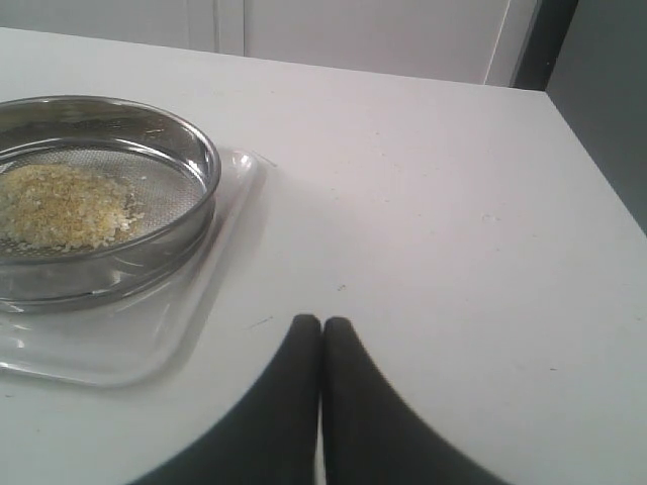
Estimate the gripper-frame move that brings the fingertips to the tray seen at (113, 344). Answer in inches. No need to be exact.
5 to the left, 4 down, 6 forward

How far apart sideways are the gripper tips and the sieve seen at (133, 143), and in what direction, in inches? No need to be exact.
6 to the left

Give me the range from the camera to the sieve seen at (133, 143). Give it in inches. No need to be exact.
17

